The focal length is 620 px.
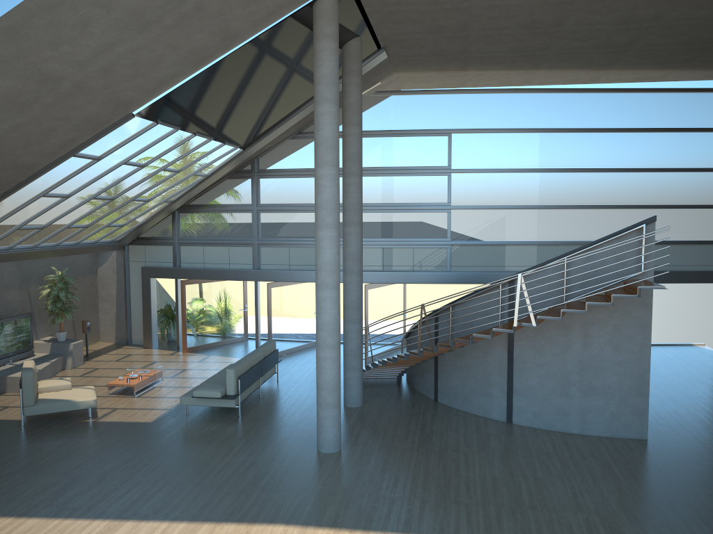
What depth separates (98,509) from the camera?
7725 millimetres

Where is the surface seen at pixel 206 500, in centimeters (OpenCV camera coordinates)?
(-193, 301, 794)

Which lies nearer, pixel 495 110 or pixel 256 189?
pixel 495 110

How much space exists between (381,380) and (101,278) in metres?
9.25

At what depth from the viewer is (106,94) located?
8.56 m

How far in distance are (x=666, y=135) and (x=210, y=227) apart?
1178 cm

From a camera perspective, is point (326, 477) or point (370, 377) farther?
point (370, 377)

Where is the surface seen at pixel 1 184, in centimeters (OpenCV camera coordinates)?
(-554, -129, 964)

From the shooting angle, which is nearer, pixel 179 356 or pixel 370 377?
pixel 370 377

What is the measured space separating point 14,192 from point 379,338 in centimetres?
901

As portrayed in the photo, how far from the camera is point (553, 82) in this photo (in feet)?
52.9

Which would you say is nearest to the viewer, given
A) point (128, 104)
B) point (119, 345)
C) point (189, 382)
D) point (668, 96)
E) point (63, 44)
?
point (63, 44)

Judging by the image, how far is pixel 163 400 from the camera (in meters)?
12.3

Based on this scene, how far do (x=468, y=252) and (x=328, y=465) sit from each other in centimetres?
776

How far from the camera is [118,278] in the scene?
696 inches

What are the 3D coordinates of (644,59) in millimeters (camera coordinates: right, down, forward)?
(6423, -4637, 13776)

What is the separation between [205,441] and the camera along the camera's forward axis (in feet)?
32.9

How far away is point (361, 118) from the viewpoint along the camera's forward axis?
11469 mm

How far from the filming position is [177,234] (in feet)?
55.3

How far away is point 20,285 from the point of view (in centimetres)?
1475

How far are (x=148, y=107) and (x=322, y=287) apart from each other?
3.90 m

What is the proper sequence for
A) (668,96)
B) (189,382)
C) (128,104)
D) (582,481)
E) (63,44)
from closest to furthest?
(63,44), (582,481), (128,104), (189,382), (668,96)

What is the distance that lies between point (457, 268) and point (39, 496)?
10.3 m
